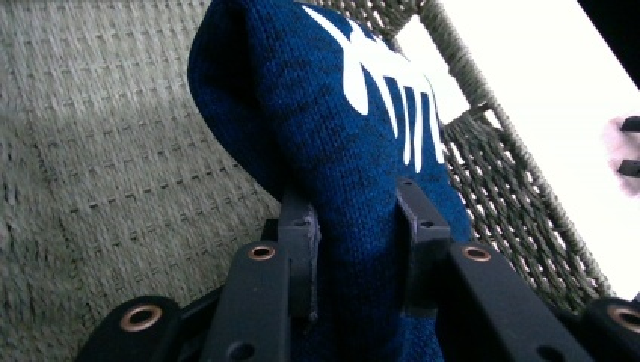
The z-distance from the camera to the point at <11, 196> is 15.1 centimeters.
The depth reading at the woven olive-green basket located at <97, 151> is 21.7 centimeters.
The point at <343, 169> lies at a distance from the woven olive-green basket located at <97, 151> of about 20.4 centimeters.
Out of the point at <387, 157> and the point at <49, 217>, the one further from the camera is the point at <49, 217>.
